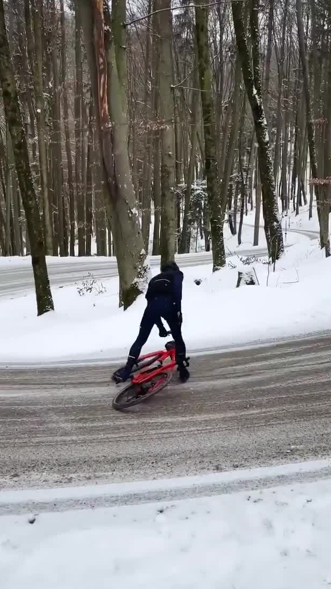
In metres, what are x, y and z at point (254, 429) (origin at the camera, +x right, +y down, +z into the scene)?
(0.92, 1.39, 4.27)

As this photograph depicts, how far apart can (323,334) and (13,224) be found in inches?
1018

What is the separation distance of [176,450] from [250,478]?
813 millimetres

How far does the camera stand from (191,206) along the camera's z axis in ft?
94.7

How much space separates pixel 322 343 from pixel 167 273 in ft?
9.24

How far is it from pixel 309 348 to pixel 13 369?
4787mm

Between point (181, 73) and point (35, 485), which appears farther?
point (181, 73)

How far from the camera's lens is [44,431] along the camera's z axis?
465 cm

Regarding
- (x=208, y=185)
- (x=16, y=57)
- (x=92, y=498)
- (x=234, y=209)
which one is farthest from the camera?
(x=234, y=209)

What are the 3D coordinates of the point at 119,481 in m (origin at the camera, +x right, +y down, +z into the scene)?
(-0.41, 1.64, 3.65)

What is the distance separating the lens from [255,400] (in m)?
4.91

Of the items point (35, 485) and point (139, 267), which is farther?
point (139, 267)

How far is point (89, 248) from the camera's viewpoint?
93.1 ft

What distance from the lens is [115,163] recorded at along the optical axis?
29.4 feet

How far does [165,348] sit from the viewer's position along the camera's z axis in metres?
6.31

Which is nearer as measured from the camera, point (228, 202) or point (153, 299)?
point (153, 299)

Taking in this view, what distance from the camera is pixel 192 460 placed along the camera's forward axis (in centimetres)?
384

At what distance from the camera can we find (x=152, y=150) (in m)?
24.2

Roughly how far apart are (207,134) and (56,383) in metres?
8.31

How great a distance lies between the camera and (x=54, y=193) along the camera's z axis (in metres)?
26.2

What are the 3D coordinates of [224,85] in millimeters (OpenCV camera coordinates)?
(4538, -16209, 31264)

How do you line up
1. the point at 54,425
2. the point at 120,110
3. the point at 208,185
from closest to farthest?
the point at 54,425 → the point at 120,110 → the point at 208,185

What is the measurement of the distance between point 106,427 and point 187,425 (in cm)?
91
